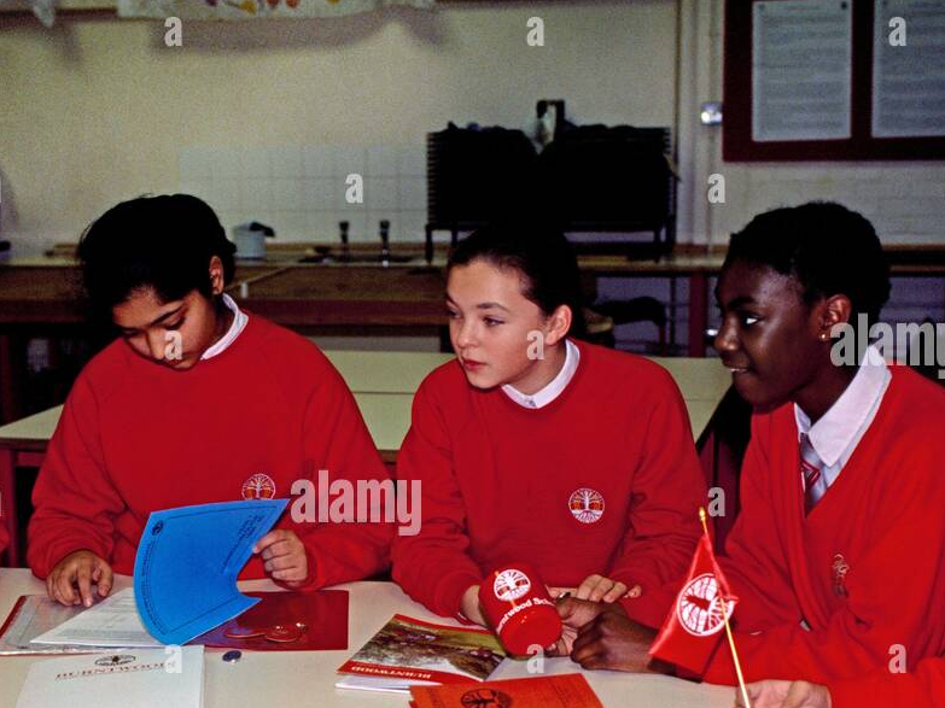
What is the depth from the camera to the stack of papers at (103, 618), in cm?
194.9
